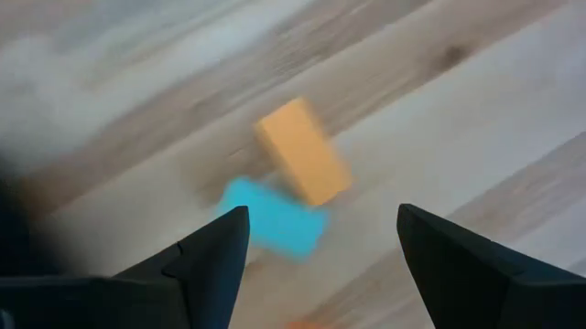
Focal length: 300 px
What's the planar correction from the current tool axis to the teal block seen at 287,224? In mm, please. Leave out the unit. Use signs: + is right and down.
[-15, 40]
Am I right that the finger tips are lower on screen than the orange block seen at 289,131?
yes
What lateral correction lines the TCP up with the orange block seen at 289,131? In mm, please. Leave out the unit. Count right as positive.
-14
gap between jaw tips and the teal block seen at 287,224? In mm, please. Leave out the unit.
77
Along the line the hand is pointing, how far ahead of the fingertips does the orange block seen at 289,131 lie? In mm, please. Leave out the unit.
75
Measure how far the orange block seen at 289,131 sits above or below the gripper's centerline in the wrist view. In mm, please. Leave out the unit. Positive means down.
-16
